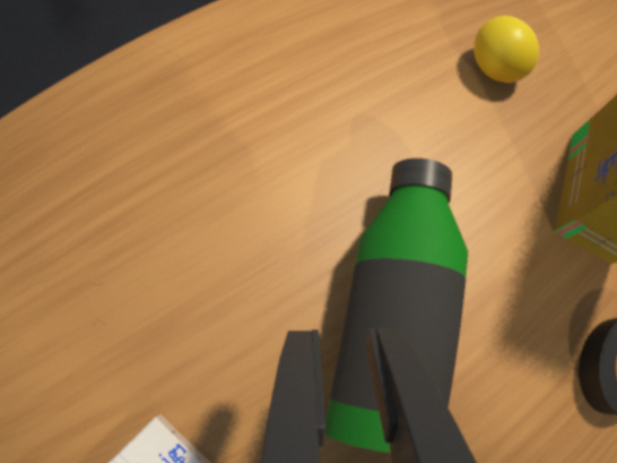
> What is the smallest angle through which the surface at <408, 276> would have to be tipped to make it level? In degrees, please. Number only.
16
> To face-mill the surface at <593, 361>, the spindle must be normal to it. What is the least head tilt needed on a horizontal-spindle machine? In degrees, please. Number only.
1
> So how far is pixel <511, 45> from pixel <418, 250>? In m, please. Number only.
0.146
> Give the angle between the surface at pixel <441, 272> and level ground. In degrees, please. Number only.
14
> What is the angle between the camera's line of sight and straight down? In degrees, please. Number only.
17
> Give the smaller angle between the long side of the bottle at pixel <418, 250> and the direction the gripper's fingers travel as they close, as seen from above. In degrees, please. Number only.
78
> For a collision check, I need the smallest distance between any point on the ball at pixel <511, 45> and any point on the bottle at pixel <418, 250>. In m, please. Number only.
0.088
